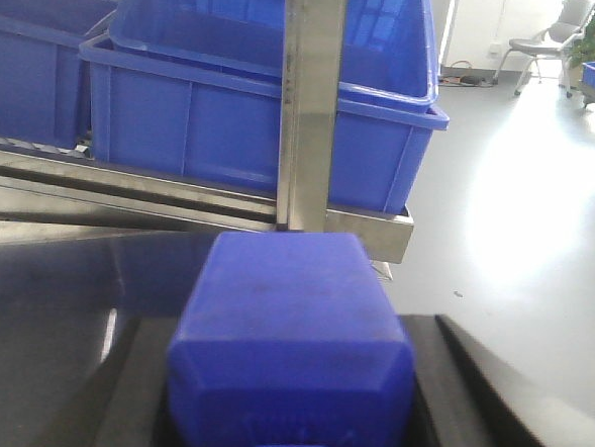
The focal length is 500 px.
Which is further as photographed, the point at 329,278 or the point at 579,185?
the point at 579,185

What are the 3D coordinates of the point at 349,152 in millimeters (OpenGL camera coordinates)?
(69, 96, -673)

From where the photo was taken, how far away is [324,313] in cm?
9.0

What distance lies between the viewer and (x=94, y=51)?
60.2cm

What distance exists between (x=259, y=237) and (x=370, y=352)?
2.13 inches

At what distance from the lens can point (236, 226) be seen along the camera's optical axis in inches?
26.11

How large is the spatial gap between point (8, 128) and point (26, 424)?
48.4 centimetres

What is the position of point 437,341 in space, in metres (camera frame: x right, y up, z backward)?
(0.028, -0.024, -0.102)

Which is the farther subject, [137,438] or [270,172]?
[270,172]

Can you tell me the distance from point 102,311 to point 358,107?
382 mm

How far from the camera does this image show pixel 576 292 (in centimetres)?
177.6

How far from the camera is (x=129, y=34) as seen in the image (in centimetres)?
64.2

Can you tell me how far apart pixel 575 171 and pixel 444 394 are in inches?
117.36

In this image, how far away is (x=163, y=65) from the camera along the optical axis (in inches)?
24.02

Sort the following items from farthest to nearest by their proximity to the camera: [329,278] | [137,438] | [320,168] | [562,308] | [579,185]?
[579,185] → [562,308] → [320,168] → [329,278] → [137,438]

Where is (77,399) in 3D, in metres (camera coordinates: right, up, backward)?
(-0.036, -0.029, -0.083)

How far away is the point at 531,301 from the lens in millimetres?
1720

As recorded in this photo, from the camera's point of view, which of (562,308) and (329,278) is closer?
(329,278)

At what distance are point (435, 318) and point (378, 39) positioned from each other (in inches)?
34.35

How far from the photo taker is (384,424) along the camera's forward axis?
0.266ft

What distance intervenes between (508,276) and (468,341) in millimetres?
1900

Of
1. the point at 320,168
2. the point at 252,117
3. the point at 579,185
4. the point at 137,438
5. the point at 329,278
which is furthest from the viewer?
the point at 579,185

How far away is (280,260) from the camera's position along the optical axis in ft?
0.373
